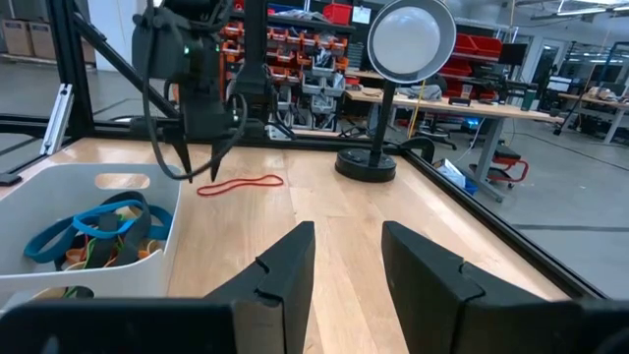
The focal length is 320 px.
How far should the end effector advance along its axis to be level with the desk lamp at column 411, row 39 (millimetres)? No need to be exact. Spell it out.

four hundred four millimetres

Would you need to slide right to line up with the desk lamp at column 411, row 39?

yes

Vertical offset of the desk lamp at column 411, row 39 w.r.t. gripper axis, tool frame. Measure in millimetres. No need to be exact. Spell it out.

up by eighty-one millimetres

